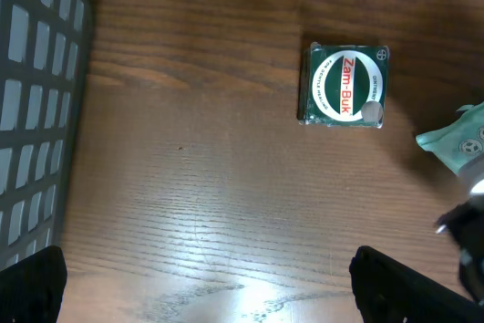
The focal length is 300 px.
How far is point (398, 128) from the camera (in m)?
0.257
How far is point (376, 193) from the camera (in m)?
0.264
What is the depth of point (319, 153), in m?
0.263
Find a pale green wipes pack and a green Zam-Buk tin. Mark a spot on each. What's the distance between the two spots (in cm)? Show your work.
Pale green wipes pack: pixel (463, 140), depth: about 22.6 cm
Green Zam-Buk tin: pixel (344, 80), depth: about 23.3 cm
Gap across the image: about 10.1 cm
Depth gap = 23.3 - 22.6 = 0.7 cm
Total distance = sqrt(gap across the image^2 + depth gap^2) = sqrt(10.1^2 + 0.7^2) = 10.1 cm
